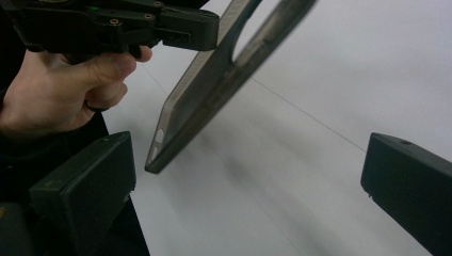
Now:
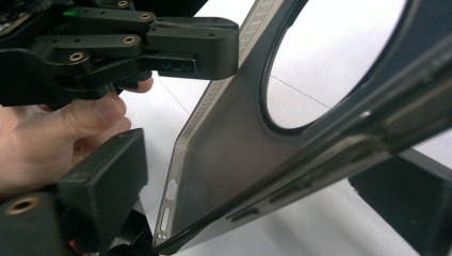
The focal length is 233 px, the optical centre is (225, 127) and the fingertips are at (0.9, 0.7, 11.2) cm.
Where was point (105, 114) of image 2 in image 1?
[121, 67]
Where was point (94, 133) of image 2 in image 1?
[109, 82]
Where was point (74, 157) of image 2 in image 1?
[81, 109]
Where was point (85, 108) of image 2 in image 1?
[107, 62]
